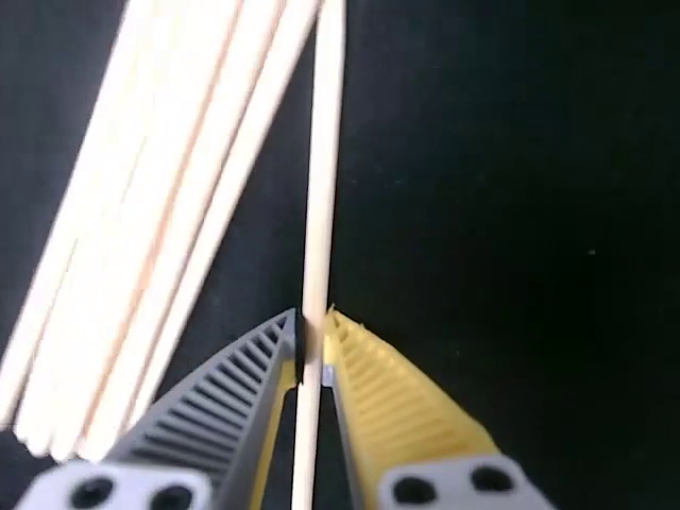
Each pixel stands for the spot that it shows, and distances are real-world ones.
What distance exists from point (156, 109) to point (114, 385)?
76 mm

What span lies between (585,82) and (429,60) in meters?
0.04

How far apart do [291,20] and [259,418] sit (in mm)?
84

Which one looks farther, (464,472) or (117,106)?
(117,106)

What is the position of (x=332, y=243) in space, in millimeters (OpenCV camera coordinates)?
(-2, -3, 119)

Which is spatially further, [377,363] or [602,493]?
[602,493]

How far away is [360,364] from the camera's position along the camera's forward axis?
10.7 centimetres

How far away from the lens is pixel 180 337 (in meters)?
0.13

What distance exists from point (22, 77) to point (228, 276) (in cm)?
6.4

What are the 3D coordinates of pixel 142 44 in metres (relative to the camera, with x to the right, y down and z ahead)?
(-0.043, -0.046, 0.106)

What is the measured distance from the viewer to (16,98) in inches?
4.27

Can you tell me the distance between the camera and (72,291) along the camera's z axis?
4.89 inches

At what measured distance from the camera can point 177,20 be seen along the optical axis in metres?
0.10

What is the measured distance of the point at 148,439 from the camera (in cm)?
8.6

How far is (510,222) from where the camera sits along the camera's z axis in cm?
11.6

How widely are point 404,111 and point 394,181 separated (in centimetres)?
1.6

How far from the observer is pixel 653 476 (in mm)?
143

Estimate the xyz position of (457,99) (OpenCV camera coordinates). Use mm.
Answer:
(26, -34, 106)

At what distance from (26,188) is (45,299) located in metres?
0.03

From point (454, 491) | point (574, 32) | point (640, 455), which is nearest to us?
point (454, 491)

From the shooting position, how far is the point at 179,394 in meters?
0.10

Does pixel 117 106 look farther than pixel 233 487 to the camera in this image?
Yes

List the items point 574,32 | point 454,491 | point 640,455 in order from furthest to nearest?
point 640,455 > point 574,32 > point 454,491
